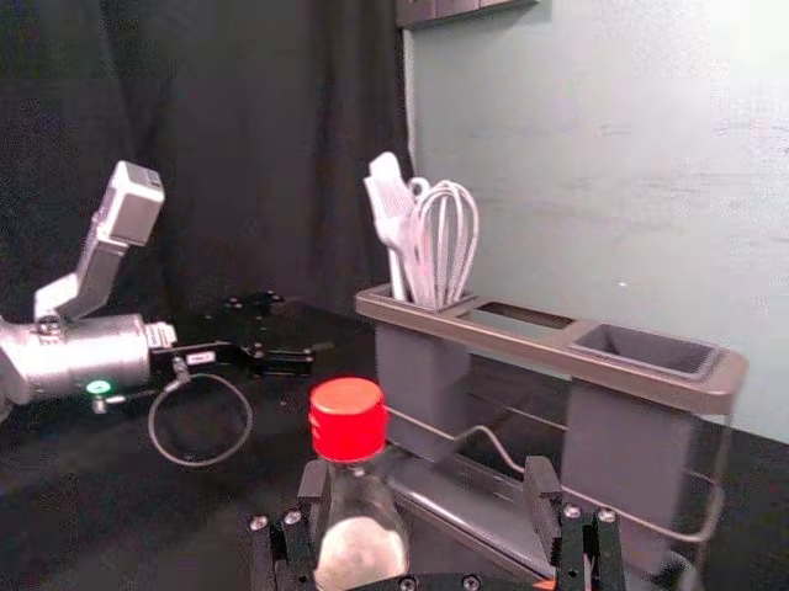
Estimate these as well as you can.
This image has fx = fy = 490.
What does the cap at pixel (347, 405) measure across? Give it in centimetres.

3.0 centimeters

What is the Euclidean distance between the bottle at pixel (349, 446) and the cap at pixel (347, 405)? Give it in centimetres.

1.6 centimeters

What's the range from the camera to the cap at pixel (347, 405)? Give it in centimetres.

18.7 centimeters

